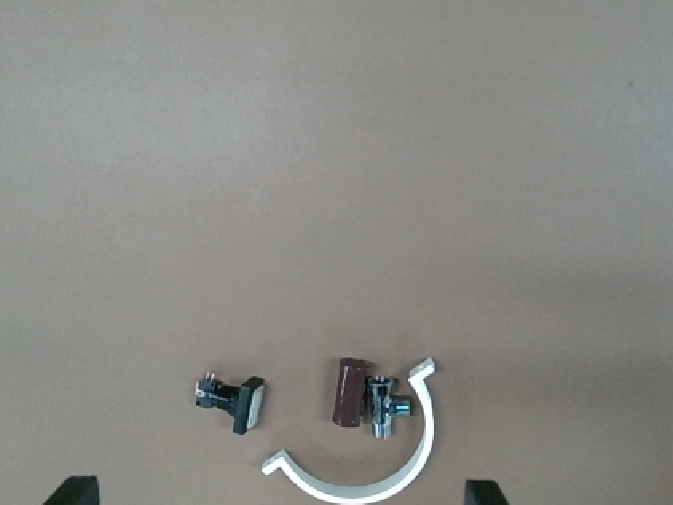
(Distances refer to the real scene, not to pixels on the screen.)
The vector from the spot at column 629, row 504 to the spot at column 523, row 274 has a length of 254 millimeters.
Judging by eye, the spot at column 496, row 70 is 566 millimeters from the camera.
Seen from the camera, the spot at column 145, row 2 lies at a depth of 581 millimeters.
The straight-line distance between the spot at column 166, row 172 and the spot at column 496, row 70 is 322 millimeters.
Between the spot at column 145, row 2 and the spot at column 394, row 215, the distance is 307 millimeters.
Relative to the camera, the spot at column 394, row 215 sits at a depth of 587 millimeters.
